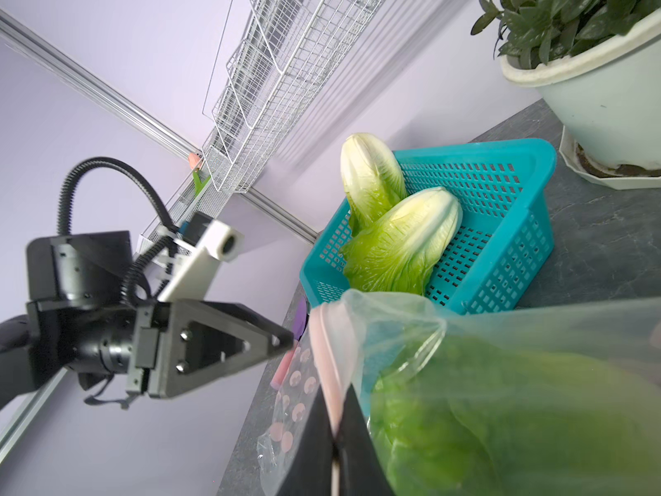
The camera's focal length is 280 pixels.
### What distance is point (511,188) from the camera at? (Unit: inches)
11.2 inches

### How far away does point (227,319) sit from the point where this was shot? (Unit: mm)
206 millimetres

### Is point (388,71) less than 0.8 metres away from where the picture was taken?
Yes

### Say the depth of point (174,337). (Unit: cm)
19.3 centimetres

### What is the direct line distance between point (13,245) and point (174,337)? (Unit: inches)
26.9 inches

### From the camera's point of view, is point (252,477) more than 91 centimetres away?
No

